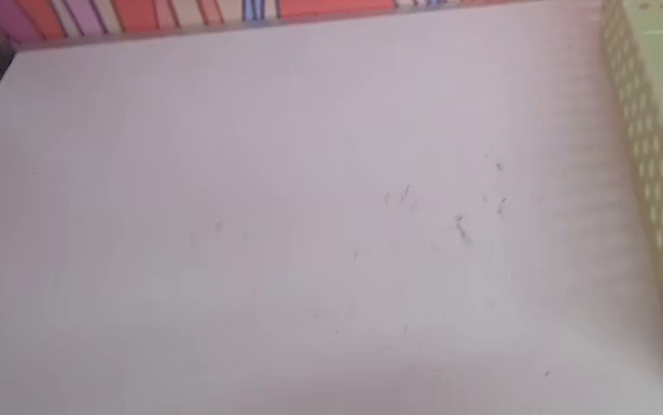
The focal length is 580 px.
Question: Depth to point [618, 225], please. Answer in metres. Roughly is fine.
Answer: Maybe 0.29m.

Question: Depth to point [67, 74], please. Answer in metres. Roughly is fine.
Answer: Maybe 0.48m.

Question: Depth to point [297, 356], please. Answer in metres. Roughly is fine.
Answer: Maybe 0.29m.

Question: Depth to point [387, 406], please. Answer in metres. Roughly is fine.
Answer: Maybe 0.26m.

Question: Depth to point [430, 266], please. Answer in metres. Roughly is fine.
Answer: Maybe 0.30m.

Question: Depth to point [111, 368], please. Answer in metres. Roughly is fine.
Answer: Maybe 0.31m.

